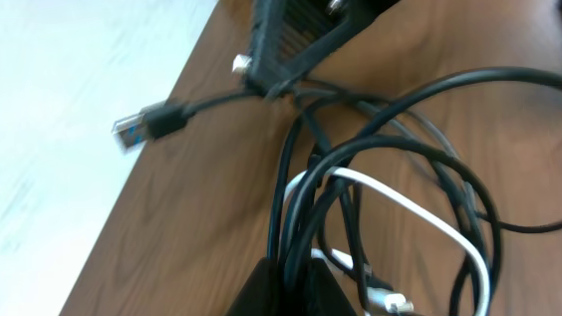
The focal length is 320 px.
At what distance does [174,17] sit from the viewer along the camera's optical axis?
2.630 feet

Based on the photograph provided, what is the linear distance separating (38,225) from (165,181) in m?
0.193

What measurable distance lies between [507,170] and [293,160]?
10.68 inches

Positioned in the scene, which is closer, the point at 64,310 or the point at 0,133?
the point at 0,133

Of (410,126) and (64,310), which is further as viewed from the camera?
(64,310)

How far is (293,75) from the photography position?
174mm

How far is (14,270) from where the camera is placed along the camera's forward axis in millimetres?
467

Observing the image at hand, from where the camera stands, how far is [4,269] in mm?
459

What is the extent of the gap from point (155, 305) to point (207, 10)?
30.61 inches

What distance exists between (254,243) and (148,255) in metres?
0.185

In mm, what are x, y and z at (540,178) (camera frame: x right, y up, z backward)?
(275, -22, -326)

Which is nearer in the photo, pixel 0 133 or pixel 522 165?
pixel 522 165

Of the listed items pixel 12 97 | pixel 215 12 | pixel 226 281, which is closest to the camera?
pixel 226 281

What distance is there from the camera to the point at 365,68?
0.539m

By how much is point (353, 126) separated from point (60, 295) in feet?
1.721

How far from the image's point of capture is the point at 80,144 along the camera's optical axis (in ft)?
1.865

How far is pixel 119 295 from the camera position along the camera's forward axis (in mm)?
483

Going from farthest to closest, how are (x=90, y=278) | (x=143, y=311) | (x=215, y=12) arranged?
(x=215, y=12), (x=90, y=278), (x=143, y=311)

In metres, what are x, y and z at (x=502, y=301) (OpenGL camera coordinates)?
(0.203, -0.131, -0.282)

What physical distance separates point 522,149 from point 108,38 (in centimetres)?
70.6

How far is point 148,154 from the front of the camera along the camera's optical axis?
0.662 metres

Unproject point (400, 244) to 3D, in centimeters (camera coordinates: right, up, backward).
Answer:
(13.2, -9.6, -35.1)

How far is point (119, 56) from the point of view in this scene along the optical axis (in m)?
0.654
